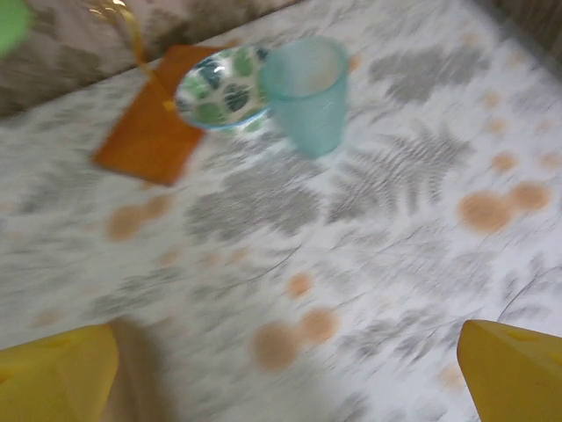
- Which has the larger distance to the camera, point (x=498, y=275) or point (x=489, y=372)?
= point (x=498, y=275)
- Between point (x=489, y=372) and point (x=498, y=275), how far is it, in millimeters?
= 228
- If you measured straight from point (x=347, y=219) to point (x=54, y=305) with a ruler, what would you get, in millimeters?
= 311
